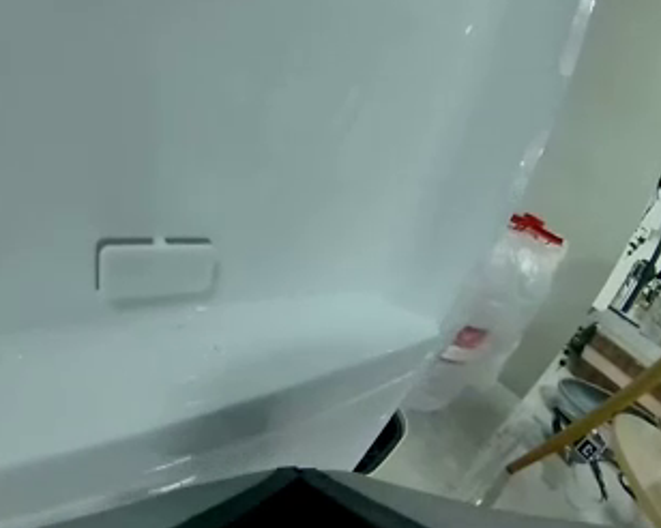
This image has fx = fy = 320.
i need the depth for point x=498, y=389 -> 97.2 cm.
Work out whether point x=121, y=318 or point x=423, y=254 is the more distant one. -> Point x=423, y=254.
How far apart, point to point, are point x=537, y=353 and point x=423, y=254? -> 108.9 cm.
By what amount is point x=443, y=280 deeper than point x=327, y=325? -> 3.3 cm.
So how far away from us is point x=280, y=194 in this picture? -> 9.3 cm.
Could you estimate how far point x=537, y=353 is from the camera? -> 97.4 cm.
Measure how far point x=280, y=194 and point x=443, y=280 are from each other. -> 9.2 cm.
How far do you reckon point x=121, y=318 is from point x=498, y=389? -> 115.8 cm.
